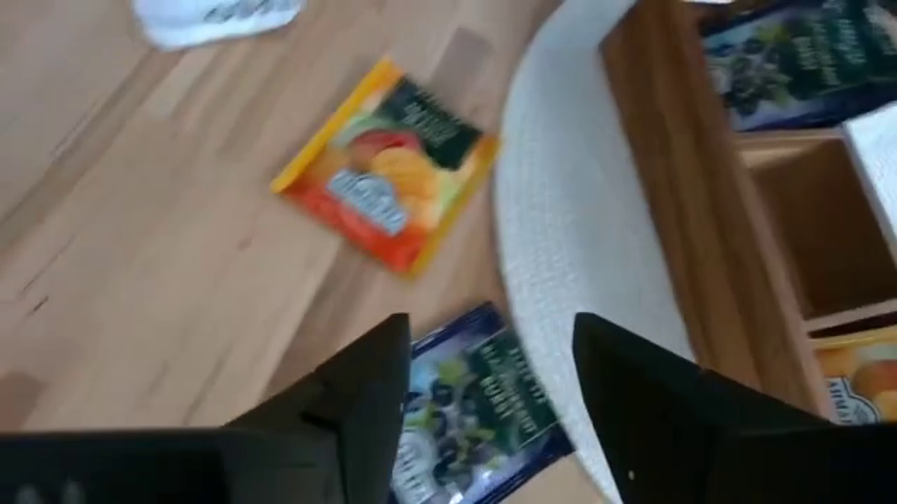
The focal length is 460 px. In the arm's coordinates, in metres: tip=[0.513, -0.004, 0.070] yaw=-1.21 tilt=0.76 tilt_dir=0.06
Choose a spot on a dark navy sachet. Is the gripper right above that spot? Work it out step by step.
Dark navy sachet: at (470, 412)
Spot straight below the gripper: (432, 365)
Offset right in the image ≈ 0.015 m
Offset up in the image ≈ -0.016 m
Image right, in the arm's axes = (cos(yaw), sin(yaw)) = (cos(-1.21), sin(-1.21)) = (0.353, -0.936)
Image up, in the arm's axes = (-sin(yaw), cos(yaw)) = (0.936, 0.353)
Move = offset right × image right + offset up × image up = 0.015 × (0.353, -0.936) + (-0.016) × (0.936, 0.353) = (-0.010, -0.020) m
Goal = tip + move = (0.513, -0.004) + (-0.010, -0.020) = (0.503, -0.024) m
Distance to move = √((-0.010)² + (-0.020)²) = 0.022 m
Lined up (within 0.02 m)? 0.022 ≥ 0.02, so no
